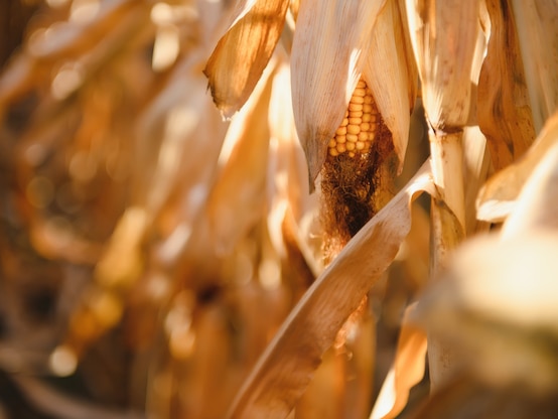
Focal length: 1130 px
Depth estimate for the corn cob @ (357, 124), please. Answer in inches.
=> 38.4 inches
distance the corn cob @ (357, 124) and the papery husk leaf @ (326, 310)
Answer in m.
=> 0.163 metres
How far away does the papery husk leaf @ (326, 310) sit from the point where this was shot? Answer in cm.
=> 96.6 centimetres
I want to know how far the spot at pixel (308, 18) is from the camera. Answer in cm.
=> 95.6 centimetres
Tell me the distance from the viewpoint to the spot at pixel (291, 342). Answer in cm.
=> 98.4 centimetres
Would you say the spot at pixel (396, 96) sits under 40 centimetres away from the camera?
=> no
